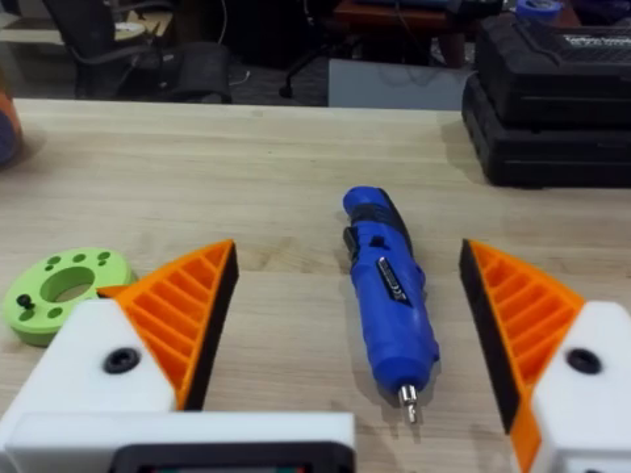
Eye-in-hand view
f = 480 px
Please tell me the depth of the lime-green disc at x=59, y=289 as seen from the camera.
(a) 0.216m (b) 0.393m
b
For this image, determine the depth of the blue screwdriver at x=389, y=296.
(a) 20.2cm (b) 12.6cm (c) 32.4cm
c
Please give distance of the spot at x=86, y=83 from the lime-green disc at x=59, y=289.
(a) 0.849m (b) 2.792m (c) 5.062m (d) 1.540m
d
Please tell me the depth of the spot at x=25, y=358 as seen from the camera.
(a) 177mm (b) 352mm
b
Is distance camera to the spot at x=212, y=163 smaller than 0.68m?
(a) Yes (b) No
a
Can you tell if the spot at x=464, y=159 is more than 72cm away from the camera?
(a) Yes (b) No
b
